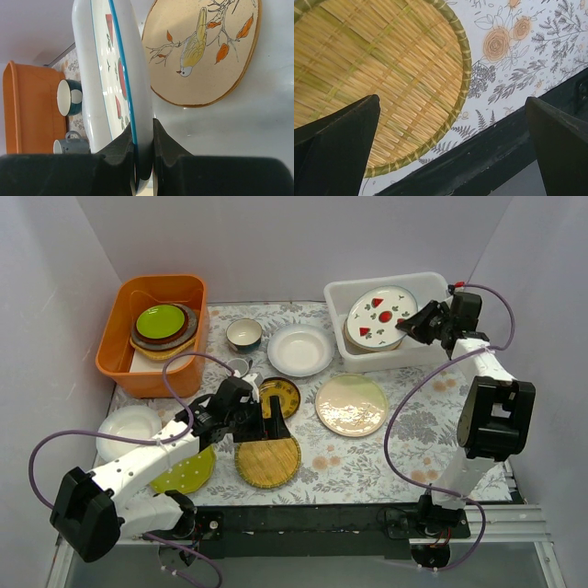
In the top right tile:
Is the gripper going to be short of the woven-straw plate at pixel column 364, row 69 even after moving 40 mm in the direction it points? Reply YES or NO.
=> YES
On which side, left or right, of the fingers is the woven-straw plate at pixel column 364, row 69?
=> left
